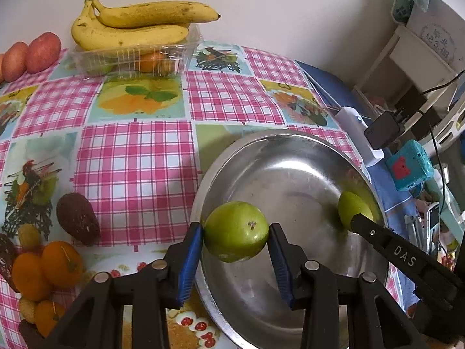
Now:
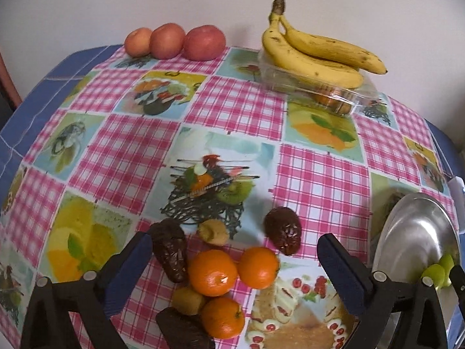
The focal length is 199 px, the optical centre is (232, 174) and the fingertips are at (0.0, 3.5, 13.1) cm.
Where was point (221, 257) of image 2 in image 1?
[25, 259]
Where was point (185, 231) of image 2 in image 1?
[15, 241]
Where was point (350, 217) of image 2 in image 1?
[168, 184]
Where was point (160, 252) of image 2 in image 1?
out of view
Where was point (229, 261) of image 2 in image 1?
[35, 262]
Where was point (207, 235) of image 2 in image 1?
[21, 241]
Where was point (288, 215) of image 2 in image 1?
[70, 202]
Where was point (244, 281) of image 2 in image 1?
[50, 281]
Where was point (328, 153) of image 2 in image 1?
[134, 120]
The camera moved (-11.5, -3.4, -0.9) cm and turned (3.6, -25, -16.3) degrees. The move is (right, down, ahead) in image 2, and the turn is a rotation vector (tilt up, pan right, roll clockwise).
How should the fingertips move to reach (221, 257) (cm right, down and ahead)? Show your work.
Same point in image 1: (25, 259)
Lens distortion: too large to triangulate
Estimated depth ≈ 14.4 cm
Right of the camera ≈ -0.8 cm
Down from the camera ≈ 6.4 cm
From the fingertips = (right, down, depth) − fingertips = (-0.8, 6.4, 14.4) − (0.0, 3.5, 13.1) = (-0.8, 2.9, 1.3) cm
If I closed now, would that point be between the fingertips? no
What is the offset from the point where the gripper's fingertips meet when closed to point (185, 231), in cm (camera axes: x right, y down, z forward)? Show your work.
Same point in image 1: (15, 241)
Lens distortion: too large to triangulate
Estimated depth ≈ 18.1 cm
Right of the camera ≈ -4.6 cm
Down from the camera ≈ 5.4 cm
From the fingertips = (right, down, depth) − fingertips = (-4.6, 5.4, 18.1) − (0.0, 3.5, 13.1) = (-4.6, 1.9, 5.0) cm
If I closed now, would that point be between the fingertips? no
